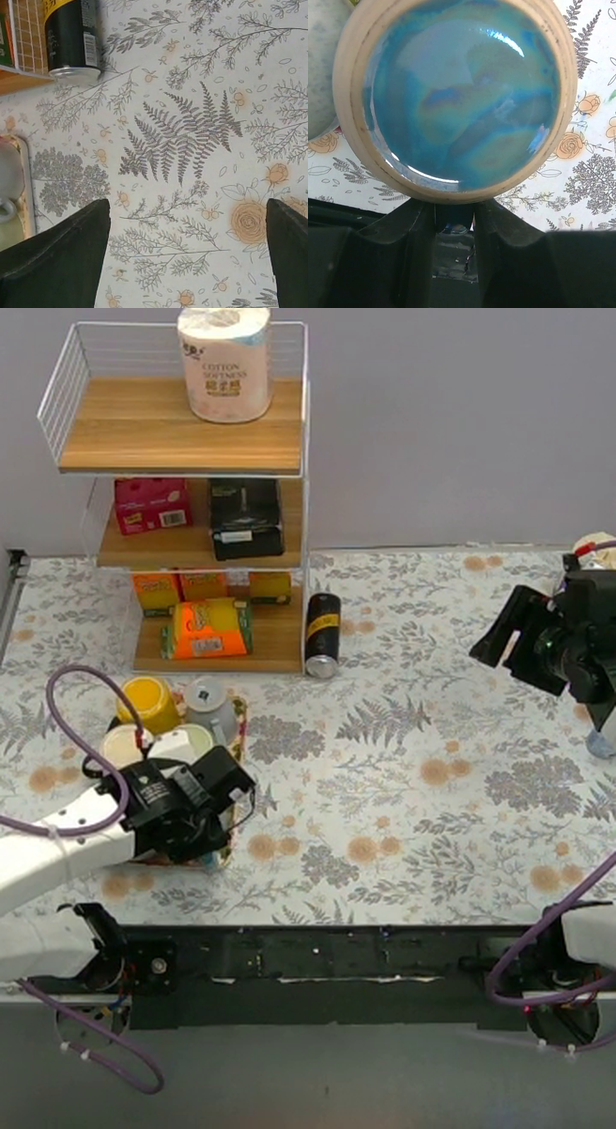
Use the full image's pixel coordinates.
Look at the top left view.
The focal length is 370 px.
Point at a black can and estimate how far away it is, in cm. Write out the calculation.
Position in the image: (68, 6)
Endpoints: (43, 11), (97, 6)
Span in the image = sqrt((97 - 43)^2 + (11 - 6)^2) = 54 px
Physical span ≈ 5.8 cm
Distance from the camera = focal length * physical span / span in the image = 370 * 5.8 / 54 = 39.7 cm
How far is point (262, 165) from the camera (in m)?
0.356
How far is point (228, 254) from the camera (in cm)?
37.8
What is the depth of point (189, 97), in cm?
38.4
